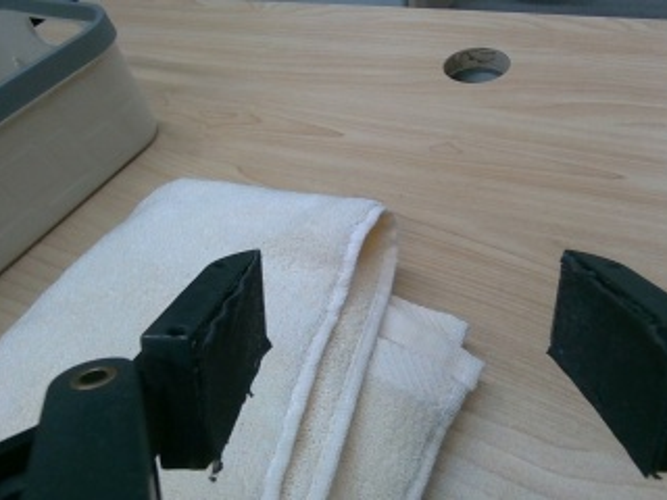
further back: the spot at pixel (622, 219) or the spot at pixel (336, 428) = the spot at pixel (622, 219)
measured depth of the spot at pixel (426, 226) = 24.5cm
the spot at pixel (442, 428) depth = 15.7cm
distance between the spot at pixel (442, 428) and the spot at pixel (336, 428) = 3.8cm
